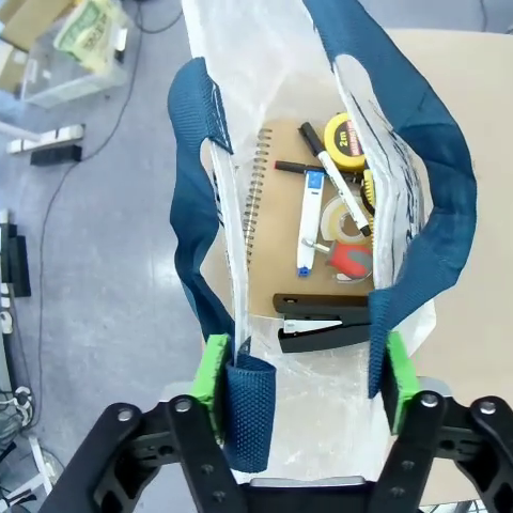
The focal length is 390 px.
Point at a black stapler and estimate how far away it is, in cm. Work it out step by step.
Location: (321, 323)
Edges: (321, 295), (321, 350)
Apparent size = 350 - 295 = 55 px
Physical size ≈ 5.9 cm
Distance = focal length * physical size / apparent size = 390 * 5.9 / 55 = 41.8 cm
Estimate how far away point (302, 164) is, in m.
0.414
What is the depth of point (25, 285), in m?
1.464
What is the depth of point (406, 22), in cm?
122.3
